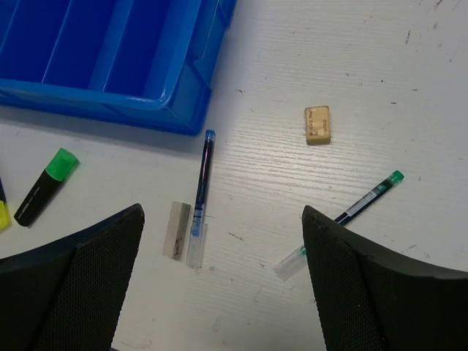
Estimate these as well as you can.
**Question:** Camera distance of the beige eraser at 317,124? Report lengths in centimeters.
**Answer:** The beige eraser at 317,124 has a depth from the camera of 27.0 cm.

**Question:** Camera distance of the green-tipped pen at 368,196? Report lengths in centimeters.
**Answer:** The green-tipped pen at 368,196 has a depth from the camera of 25.1 cm.

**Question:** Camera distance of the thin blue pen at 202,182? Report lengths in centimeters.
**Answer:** The thin blue pen at 202,182 has a depth from the camera of 29.6 cm.

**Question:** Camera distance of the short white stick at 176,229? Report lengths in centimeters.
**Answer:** The short white stick at 176,229 has a depth from the camera of 28.0 cm.

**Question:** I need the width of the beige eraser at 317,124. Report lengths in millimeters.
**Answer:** The physical width of the beige eraser at 317,124 comes out to 23 mm.

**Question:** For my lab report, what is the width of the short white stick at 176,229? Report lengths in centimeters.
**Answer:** The physical width of the short white stick at 176,229 comes out to 1.8 cm.

